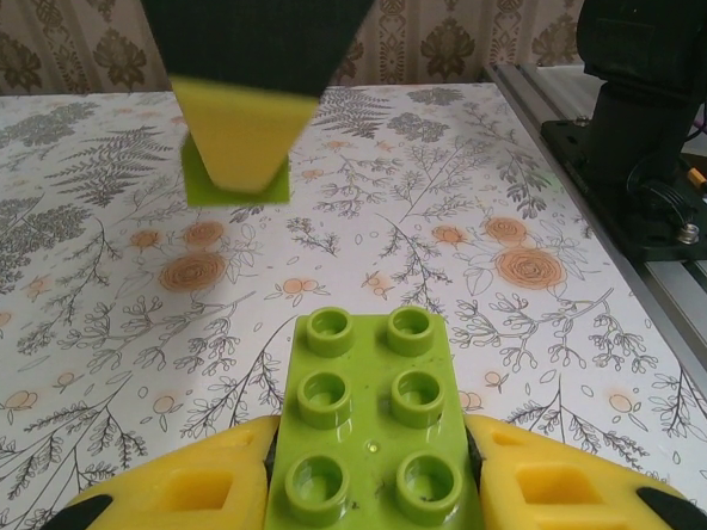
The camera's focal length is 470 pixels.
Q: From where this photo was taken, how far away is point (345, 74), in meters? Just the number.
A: 0.610
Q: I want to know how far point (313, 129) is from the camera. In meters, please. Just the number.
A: 0.452
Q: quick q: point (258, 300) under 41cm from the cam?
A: yes
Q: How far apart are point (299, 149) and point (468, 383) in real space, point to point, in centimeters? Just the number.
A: 27.7
